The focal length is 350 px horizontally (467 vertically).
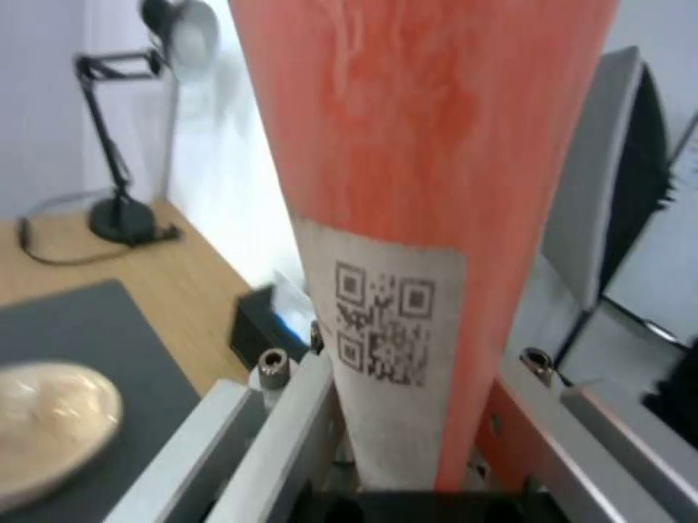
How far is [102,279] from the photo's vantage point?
695mm

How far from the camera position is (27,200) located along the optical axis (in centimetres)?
108.8

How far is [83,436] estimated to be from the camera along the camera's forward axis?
1.517 ft

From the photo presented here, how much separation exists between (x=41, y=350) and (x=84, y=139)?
815mm

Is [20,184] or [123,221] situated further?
[20,184]

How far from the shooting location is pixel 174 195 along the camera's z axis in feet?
3.281

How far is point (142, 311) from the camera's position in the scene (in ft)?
2.226

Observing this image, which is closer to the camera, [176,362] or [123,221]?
[176,362]

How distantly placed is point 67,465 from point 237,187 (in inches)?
21.25

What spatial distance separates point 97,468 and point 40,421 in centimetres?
8.4

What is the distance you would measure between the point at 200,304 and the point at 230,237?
0.192 metres

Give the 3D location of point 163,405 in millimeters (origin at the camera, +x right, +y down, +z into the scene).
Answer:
(-300, 176, 569)

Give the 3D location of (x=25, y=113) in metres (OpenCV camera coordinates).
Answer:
(-0.937, -0.321, 1.017)

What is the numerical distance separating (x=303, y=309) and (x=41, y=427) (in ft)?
1.264

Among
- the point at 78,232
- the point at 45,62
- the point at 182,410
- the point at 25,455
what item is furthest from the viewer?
the point at 45,62

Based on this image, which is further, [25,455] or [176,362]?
[176,362]

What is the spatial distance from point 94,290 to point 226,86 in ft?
1.415

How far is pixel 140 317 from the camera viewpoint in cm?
66.7

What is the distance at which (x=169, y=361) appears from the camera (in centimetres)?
62.6

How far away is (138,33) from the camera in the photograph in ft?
3.161

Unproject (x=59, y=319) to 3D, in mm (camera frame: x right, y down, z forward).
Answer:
(-499, 76, 603)

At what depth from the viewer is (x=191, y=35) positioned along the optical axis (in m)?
0.626

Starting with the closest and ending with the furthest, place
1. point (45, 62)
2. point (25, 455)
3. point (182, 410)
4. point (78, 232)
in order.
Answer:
point (25, 455) → point (182, 410) → point (78, 232) → point (45, 62)
